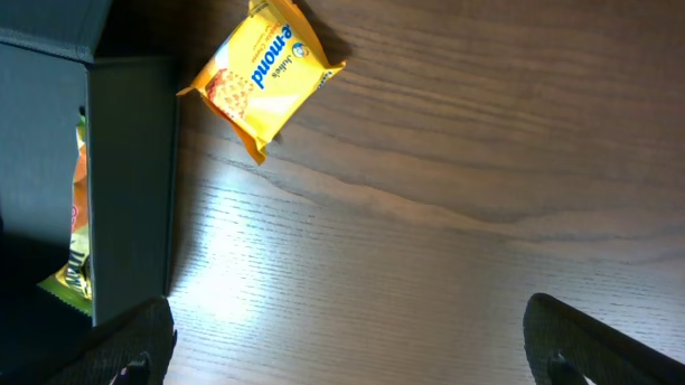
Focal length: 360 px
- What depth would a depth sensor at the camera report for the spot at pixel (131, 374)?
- 0.08 metres
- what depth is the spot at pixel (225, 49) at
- 0.18 metres
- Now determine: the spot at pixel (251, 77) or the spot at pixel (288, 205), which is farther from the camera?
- the spot at pixel (288, 205)
